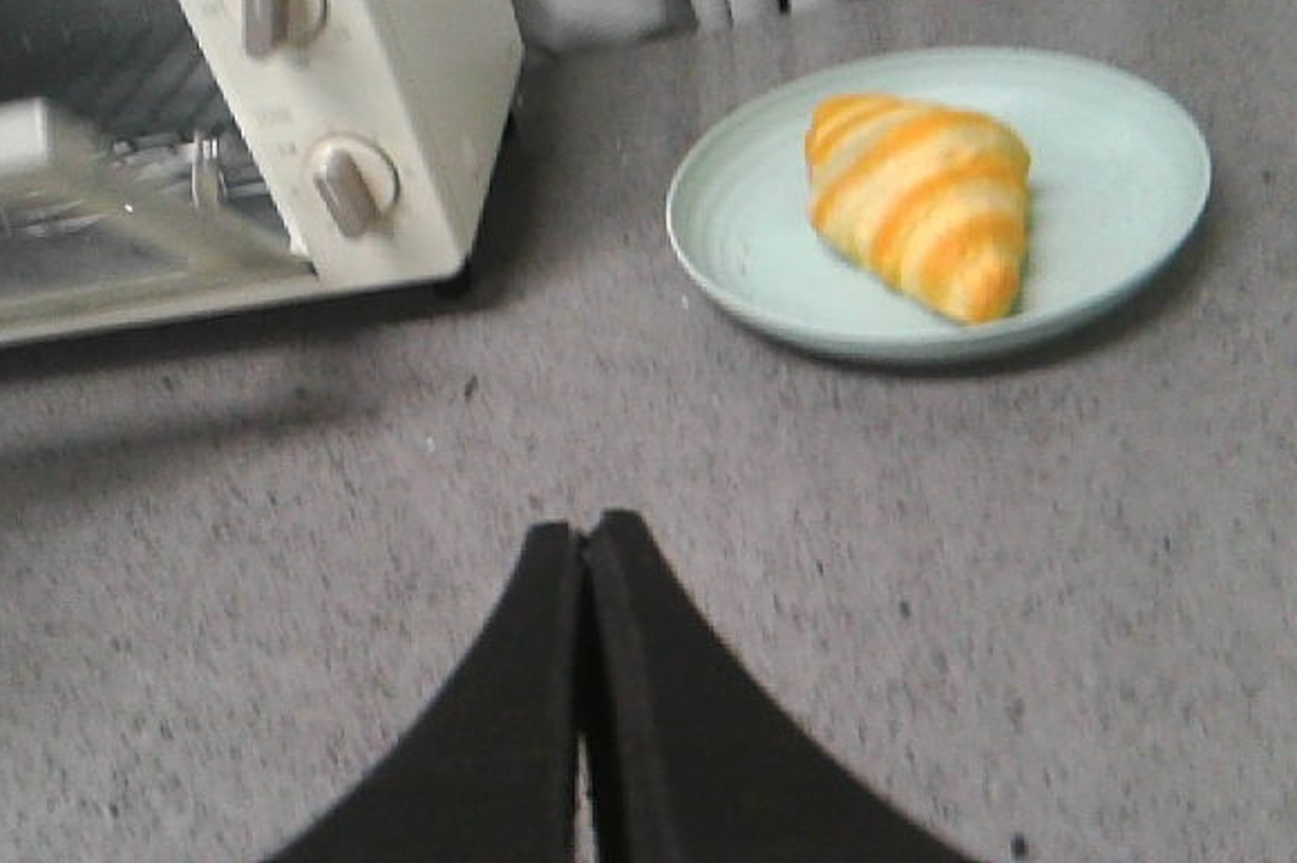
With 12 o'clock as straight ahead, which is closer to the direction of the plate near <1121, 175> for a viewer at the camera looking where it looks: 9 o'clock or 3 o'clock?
3 o'clock.
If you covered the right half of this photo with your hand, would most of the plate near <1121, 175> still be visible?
No.
